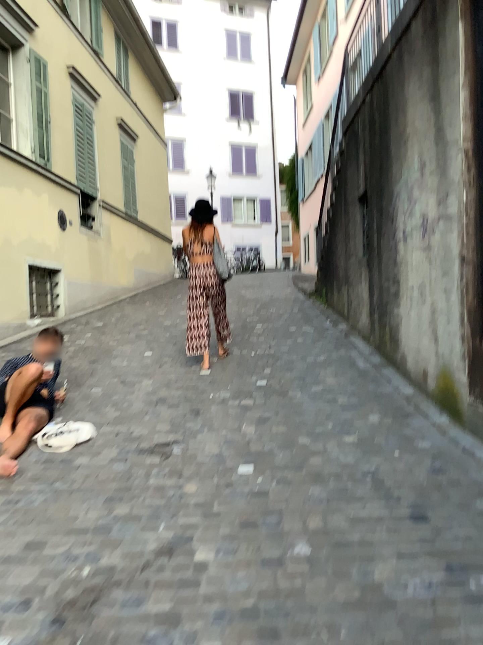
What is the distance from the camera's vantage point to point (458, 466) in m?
3.09

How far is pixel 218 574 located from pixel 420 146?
11.3 ft

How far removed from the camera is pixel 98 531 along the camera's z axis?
2418mm

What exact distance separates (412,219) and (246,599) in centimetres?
326

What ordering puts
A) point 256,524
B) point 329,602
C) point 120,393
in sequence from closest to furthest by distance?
point 329,602 → point 256,524 → point 120,393

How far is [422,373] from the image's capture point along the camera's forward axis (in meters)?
4.10

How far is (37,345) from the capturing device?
415cm

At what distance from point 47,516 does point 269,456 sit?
132 centimetres

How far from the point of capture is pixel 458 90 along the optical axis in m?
3.36

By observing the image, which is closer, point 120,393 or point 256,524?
point 256,524

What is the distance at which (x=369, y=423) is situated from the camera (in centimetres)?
381

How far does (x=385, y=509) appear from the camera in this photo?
8.68 feet

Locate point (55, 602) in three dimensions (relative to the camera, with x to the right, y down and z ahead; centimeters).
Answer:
(-67, 104, 194)

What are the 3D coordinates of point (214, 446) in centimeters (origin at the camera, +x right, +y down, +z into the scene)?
(-17, 83, 341)

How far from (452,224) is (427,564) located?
87.5 inches

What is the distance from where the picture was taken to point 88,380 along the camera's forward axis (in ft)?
15.7

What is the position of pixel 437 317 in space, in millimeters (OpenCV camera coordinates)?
(1408, 14, 3822)

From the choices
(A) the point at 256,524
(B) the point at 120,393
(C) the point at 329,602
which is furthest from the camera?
(B) the point at 120,393

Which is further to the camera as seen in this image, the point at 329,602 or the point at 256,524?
the point at 256,524

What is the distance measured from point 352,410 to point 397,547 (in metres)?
1.79

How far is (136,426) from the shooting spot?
375 centimetres

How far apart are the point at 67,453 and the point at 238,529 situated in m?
1.36
